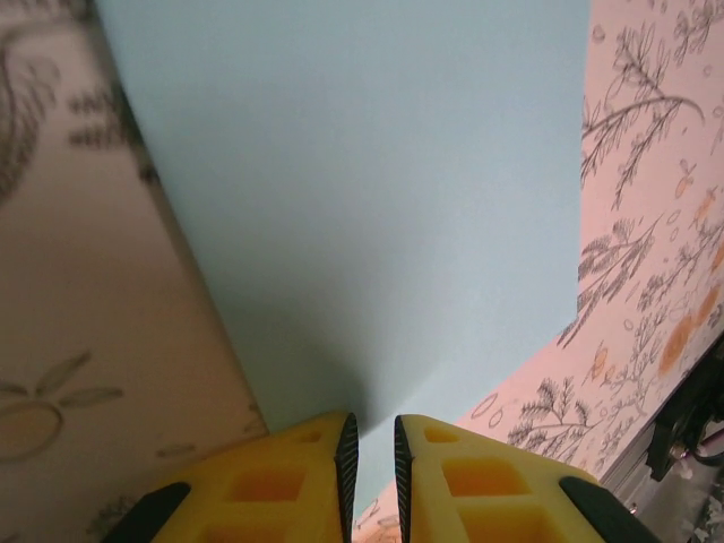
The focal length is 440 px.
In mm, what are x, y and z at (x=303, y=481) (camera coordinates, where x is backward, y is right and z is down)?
(-64, -9, 31)

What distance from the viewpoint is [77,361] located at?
0.185 ft

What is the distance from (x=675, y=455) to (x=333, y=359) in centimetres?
33.6

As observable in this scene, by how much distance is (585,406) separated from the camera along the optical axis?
0.186 m

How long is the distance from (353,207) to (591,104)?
0.249ft

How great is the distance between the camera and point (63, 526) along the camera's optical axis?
0.063 m

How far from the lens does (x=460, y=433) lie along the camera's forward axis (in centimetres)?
7.8

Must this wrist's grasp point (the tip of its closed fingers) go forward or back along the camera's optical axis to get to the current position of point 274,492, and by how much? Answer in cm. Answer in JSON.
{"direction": "back", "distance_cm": 2.3}

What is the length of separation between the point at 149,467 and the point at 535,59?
10.5 centimetres

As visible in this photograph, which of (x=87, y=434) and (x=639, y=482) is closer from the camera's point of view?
(x=87, y=434)

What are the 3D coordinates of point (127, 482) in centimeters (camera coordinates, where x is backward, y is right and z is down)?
(-6.6, -3.6, 3.2)

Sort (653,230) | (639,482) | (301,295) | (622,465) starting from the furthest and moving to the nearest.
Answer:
1. (639,482)
2. (622,465)
3. (653,230)
4. (301,295)

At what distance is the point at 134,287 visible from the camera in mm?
58

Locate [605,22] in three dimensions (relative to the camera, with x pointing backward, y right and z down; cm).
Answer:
(-10.3, 5.7, -5.9)

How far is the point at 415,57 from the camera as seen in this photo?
0.073m

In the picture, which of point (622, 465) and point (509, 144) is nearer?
point (509, 144)

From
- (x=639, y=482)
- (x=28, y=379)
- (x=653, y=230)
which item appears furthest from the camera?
(x=639, y=482)

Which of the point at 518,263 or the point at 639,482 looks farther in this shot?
the point at 639,482

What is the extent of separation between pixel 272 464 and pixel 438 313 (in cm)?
4.8

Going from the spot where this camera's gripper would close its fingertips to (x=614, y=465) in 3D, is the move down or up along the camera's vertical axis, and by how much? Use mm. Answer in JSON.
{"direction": "down", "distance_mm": 78}

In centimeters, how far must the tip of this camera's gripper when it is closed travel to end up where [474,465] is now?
2.9

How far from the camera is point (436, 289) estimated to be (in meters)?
0.096

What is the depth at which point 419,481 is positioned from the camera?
6.4 centimetres

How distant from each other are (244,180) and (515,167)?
64mm

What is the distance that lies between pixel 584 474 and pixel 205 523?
5.4 cm

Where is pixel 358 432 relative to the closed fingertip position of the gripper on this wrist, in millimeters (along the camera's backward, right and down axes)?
(-3, -4, 1)

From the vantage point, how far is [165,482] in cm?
7.0
